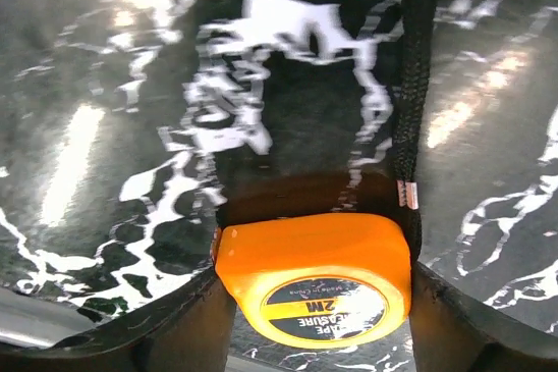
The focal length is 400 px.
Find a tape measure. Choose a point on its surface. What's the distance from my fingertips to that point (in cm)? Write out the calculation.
Where the fingertips would meet: at (320, 268), depth ≈ 14.9 cm
Tape measure: at (318, 281), depth ≈ 12.2 cm
Forward = object depth - fingertip depth = 12.2 - 14.9 = -2.7 cm
Right of the fingertips ≈ 0.0 cm
Down from the fingertips ≈ 0.1 cm
Total distance = √(forward² + right² + down²) = √((-2.7)² + 0.0² + 0.1²) = 2.7 cm
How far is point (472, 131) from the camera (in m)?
0.108
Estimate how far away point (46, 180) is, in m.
0.118
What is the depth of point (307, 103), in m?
0.101
